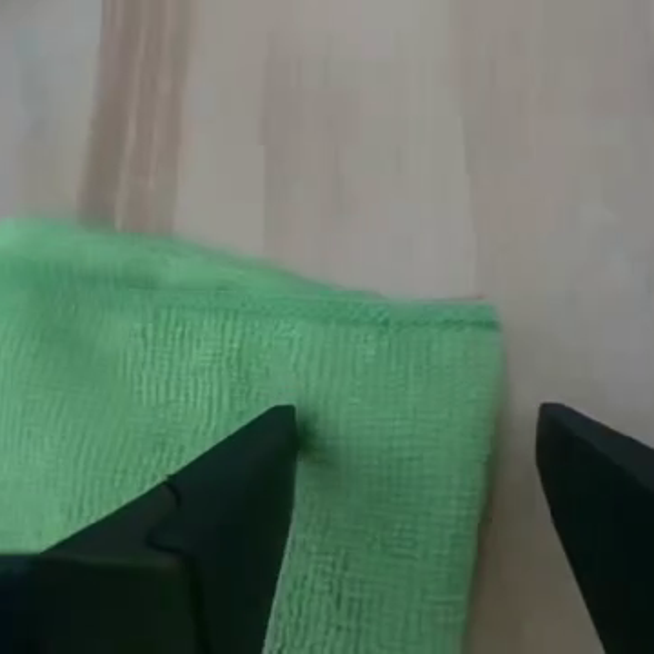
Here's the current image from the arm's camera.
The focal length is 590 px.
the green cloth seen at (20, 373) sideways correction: Left 8.7 cm
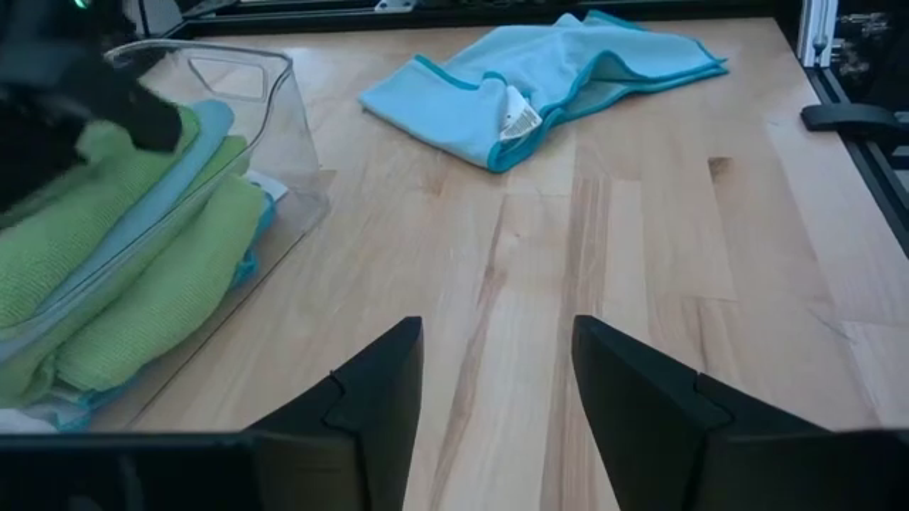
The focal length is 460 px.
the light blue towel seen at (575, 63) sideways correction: Right 9.5 cm
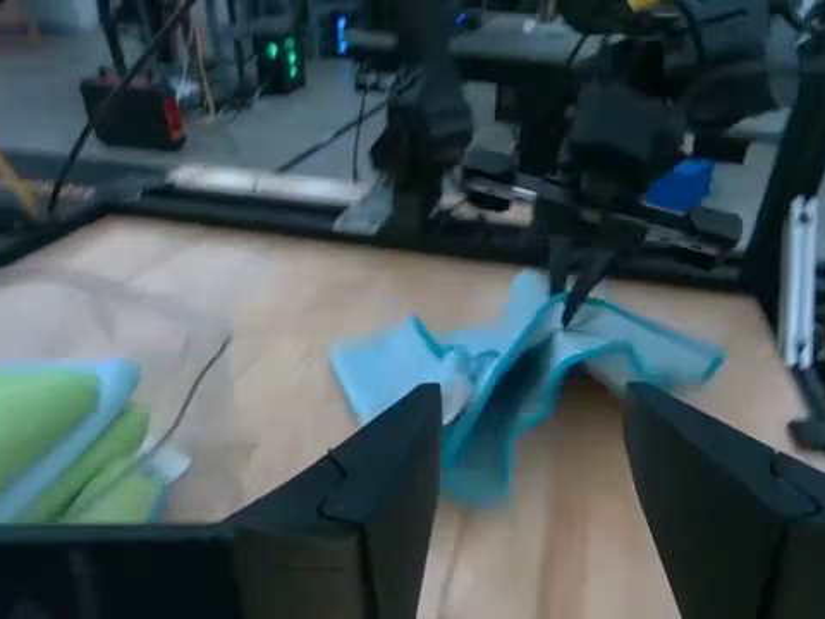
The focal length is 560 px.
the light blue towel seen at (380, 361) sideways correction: Left 9.2 cm
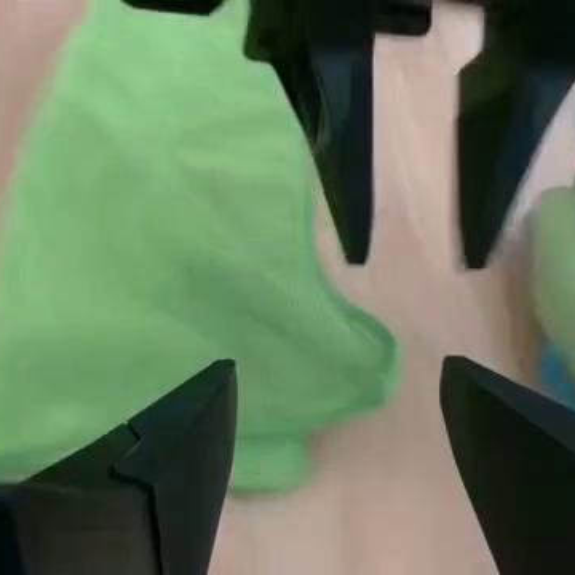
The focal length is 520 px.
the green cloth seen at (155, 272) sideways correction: Left 7.1 cm
